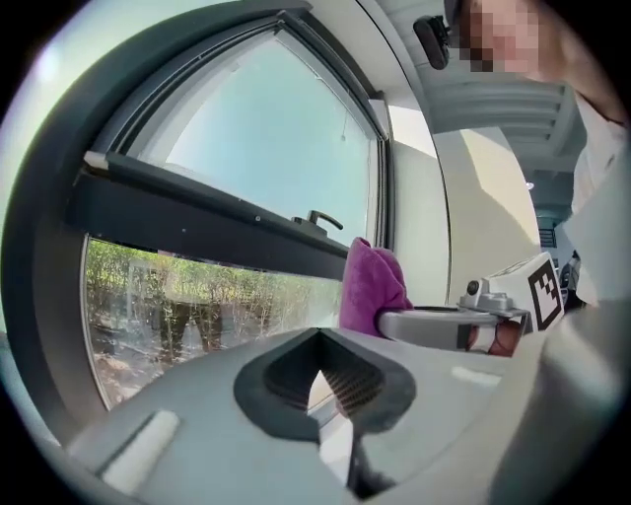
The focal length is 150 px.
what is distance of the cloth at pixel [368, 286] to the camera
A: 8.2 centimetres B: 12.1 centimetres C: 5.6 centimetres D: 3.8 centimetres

B: 12.1 centimetres

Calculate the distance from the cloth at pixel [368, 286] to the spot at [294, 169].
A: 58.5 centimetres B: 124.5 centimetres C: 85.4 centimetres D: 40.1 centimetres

D: 40.1 centimetres

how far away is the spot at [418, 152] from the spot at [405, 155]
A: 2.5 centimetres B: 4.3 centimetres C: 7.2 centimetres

C: 7.2 centimetres

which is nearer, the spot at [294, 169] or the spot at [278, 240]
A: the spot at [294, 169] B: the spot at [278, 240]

B: the spot at [278, 240]

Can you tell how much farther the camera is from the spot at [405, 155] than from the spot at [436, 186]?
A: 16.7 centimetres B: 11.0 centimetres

B: 11.0 centimetres

